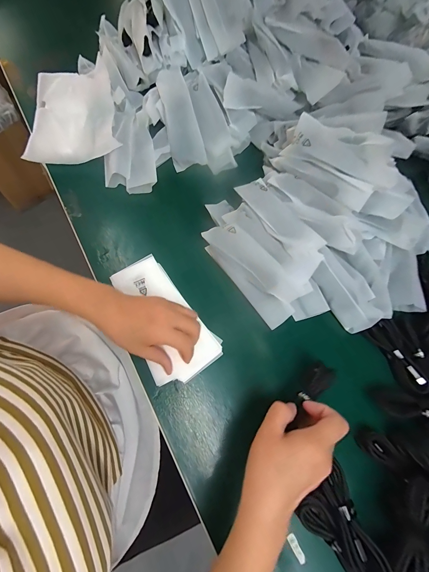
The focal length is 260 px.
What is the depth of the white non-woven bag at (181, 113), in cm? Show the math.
Opposite edges: (166, 69), (190, 166)
Actual size ~ 17.7 cm
Size in pixels = sqrt((190 - 166)**2 + (166 - 69)**2) = 100 px
Distance = focal length * actual size / size in pixels = 260 * 17.7 / 100 = 46.0 cm
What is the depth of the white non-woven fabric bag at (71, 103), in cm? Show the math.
Opposite edges: (99, 55), (99, 157)
Actual size ~ 18.4 cm
Size in pixels = 157 - 55 = 102 px
Distance = focal length * actual size / size in pixels = 260 * 18.4 / 102 = 46.9 cm
